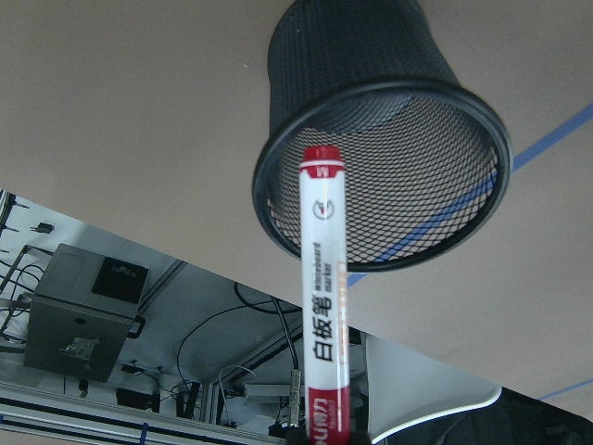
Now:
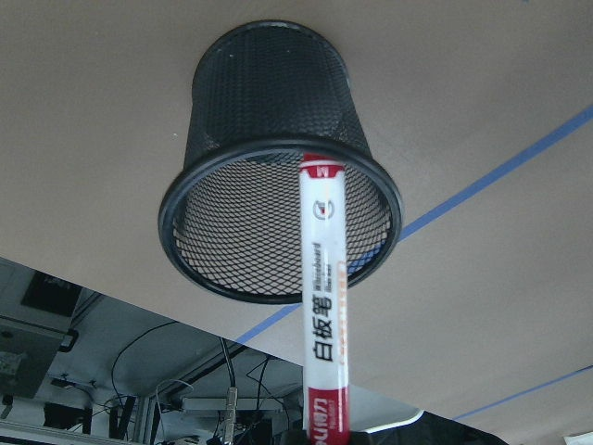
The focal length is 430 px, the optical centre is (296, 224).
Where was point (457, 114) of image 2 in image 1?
[564, 20]
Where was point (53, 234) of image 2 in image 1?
[121, 191]
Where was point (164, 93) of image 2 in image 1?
[230, 17]
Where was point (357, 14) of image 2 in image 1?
out of view
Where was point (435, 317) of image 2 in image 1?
[524, 279]
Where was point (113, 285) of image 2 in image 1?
[181, 247]
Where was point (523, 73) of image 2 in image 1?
out of view
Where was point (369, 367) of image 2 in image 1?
[447, 338]
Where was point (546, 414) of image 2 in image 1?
out of view
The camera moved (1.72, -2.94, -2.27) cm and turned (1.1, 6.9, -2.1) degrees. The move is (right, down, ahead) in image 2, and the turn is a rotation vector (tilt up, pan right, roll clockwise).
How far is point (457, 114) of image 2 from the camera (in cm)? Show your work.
Match in image 1: (564, 20)
Lens distortion: small
Without the rotation = (564, 20) rotated by (-1.1, -6.9, 2.1) degrees = (501, 51)
Shift in y = 51 - 114 = -63 px
Pixels from centre = 51 - 224 = -173 px
Depth = (focal length × move down - pixels from centre × move ahead) / shift = (430 × (-2.94) - (-173) × (-2.27)) / (-63) = (-1264.2 - 392.71) / (-63) = -1656.91 / (-63) = 26.3 cm
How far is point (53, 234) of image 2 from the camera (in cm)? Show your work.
Match in image 1: (121, 191)
Lens distortion: small
Without the rotation = (121, 191) rotated by (-1.1, -6.9, 2.1) degrees = (59, 190)
Shift in y = 190 - 234 = -44 px
Pixels from centre = 190 - 224 = -34 px
Depth = (focal length × move down - pixels from centre × move ahead) / shift = (430 × (-2.94) - (-34) × (-2.27)) / (-44) = (-1264.2 - 77.18) / (-44) = -1341.38 / (-44) = 30.5 cm
